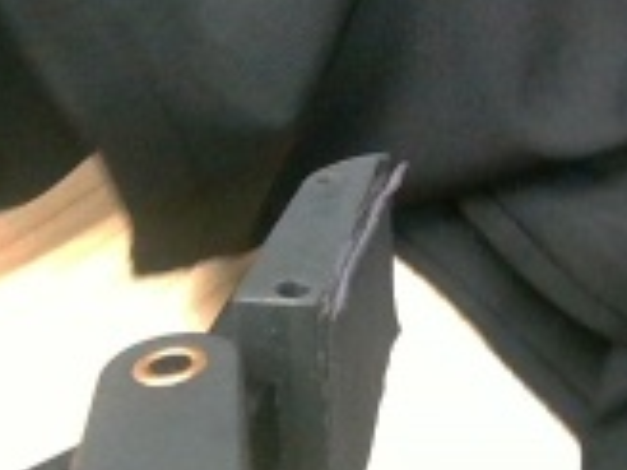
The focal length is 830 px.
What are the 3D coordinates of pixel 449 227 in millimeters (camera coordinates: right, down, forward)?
(24, -1, 142)

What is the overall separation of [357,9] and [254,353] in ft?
0.261

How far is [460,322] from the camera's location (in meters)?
0.132

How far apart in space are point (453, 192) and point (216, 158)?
0.040 meters

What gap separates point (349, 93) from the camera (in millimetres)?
141

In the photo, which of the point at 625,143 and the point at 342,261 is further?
the point at 625,143

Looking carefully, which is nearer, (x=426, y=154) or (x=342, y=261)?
(x=342, y=261)

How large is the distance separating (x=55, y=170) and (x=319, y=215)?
8.5 centimetres

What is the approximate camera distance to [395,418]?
0.123 meters

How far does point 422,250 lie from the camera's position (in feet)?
0.458

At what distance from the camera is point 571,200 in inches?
5.20

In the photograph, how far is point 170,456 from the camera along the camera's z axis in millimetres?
62

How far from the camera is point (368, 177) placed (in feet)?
0.321

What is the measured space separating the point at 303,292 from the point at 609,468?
57 millimetres

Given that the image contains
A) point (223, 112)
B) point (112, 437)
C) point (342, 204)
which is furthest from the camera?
point (223, 112)

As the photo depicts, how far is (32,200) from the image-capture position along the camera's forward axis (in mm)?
158

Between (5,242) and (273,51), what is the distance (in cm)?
6.6

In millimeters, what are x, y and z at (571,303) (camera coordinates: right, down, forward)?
(39, 11, 122)

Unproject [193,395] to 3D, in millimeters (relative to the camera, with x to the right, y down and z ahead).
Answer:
(-9, 12, 68)

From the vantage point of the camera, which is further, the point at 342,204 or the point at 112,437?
the point at 342,204

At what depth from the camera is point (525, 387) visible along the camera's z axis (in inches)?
4.79

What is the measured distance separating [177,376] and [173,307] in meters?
0.072

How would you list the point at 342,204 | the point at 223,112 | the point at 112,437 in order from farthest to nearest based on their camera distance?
the point at 223,112 > the point at 342,204 > the point at 112,437
